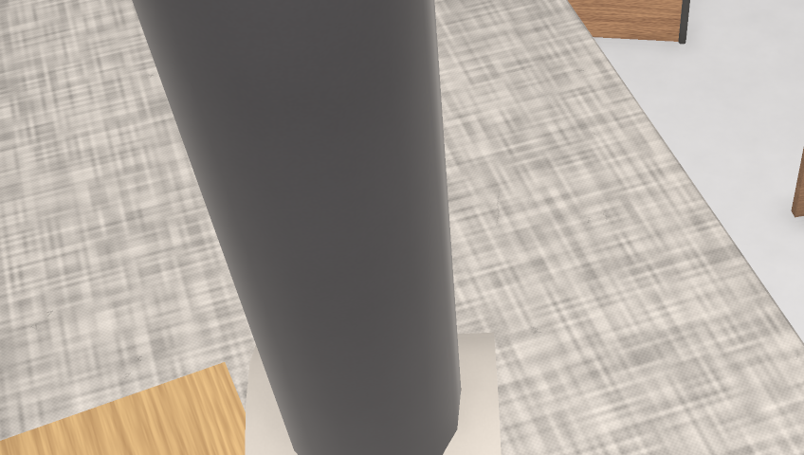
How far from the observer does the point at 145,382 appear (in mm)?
617

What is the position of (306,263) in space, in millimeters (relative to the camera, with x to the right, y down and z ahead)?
(-19, 7, 263)

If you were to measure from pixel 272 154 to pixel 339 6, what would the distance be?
37 mm

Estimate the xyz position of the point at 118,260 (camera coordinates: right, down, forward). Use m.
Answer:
(-0.142, 0.016, 0.673)

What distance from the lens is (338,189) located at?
0.792 feet

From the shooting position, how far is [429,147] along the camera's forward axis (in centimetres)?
25.5

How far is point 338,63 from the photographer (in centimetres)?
21.3

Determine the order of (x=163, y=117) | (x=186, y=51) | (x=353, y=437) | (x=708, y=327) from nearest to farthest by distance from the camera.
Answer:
(x=186, y=51), (x=353, y=437), (x=708, y=327), (x=163, y=117)

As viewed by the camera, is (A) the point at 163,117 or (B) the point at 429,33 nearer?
(B) the point at 429,33

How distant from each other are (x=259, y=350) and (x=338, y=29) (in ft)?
0.433

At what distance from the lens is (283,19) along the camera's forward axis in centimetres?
20.1

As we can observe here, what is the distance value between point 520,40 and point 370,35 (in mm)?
574

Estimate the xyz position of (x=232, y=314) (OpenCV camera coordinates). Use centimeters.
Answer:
(-8.1, 4.2, 64.2)

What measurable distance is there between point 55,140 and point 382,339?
48.8 centimetres

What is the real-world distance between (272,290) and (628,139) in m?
0.460

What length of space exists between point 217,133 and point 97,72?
22.63 inches

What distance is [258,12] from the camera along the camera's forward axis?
0.199m

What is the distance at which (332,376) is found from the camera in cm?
30.7

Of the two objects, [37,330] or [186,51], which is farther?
[37,330]

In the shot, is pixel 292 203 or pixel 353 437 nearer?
pixel 292 203

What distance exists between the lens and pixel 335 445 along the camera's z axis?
0.347m

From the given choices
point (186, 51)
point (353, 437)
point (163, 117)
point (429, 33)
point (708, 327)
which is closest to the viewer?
point (186, 51)

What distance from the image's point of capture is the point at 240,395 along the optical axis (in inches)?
23.92
